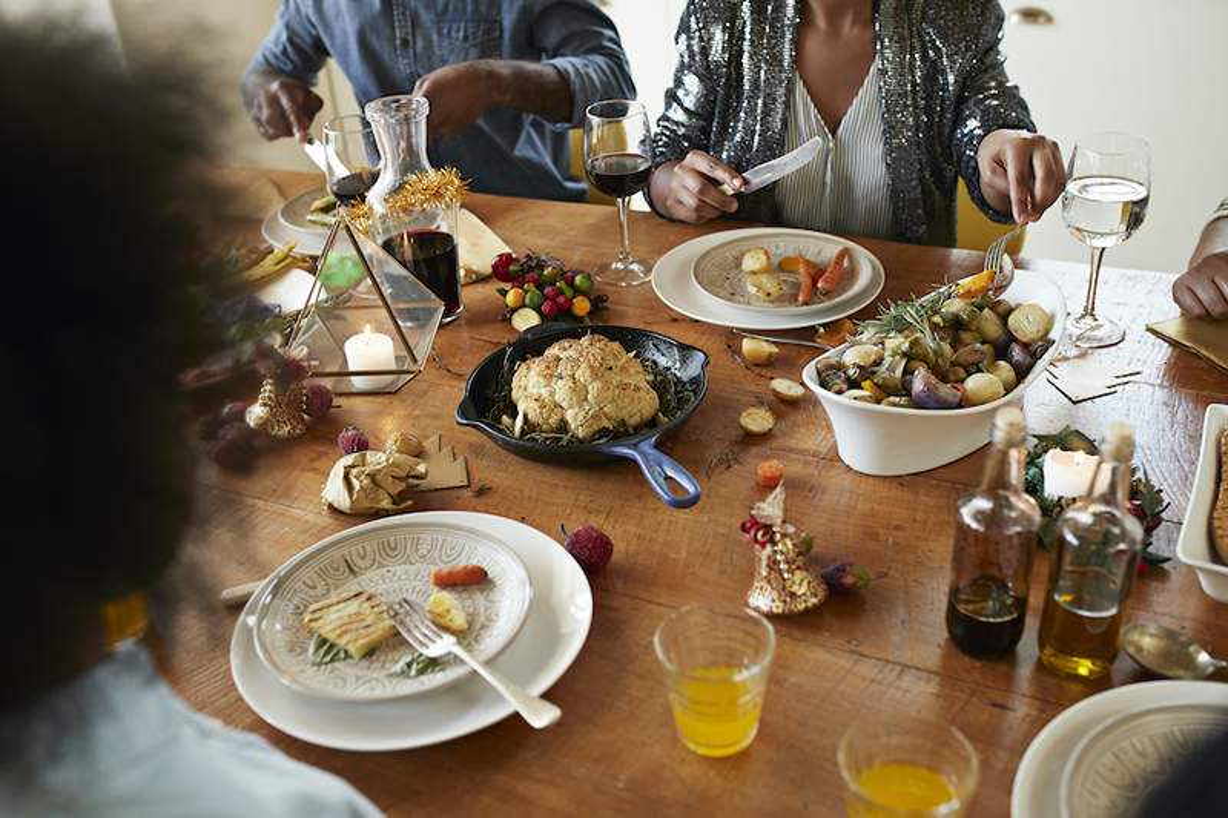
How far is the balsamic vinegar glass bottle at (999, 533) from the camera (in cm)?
90.1
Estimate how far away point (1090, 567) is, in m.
0.865
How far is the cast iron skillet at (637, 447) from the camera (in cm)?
132.1
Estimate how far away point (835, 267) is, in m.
1.591
